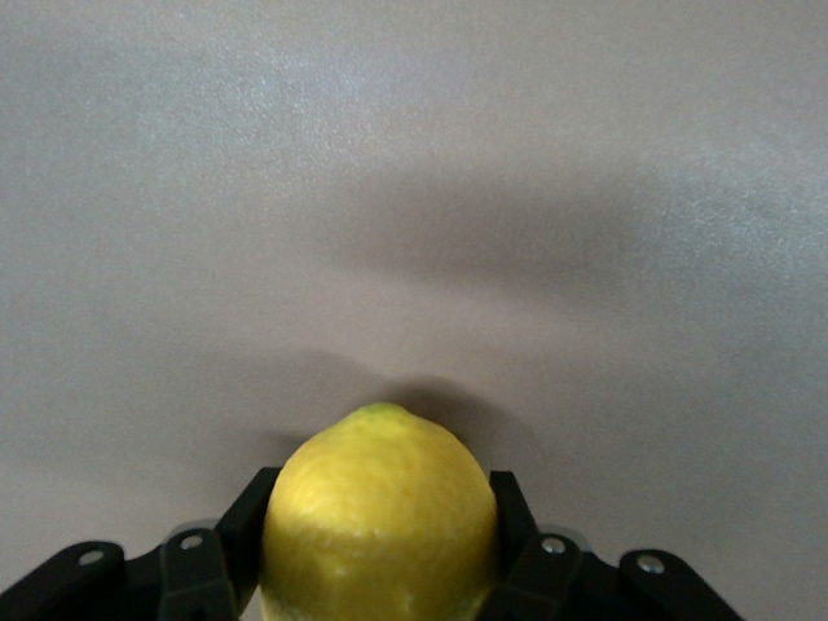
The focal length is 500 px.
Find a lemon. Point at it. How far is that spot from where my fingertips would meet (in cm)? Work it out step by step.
Where the fingertips would meet: pixel (386, 505), depth ≈ 16.4 cm
Lemon: pixel (381, 523), depth ≈ 11.1 cm
Forward = object depth - fingertip depth = 11.1 - 16.4 = -5.3 cm
Right of the fingertips ≈ 0.2 cm
Down from the fingertips ≈ -1.6 cm
Distance = sqrt(forward^2 + right^2 + down^2) = sqrt((-5.3)^2 + 0.2^2 + (-1.6)^2) = 5.5 cm
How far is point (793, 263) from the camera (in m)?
0.134
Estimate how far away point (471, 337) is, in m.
0.145
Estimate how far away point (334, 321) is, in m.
0.147
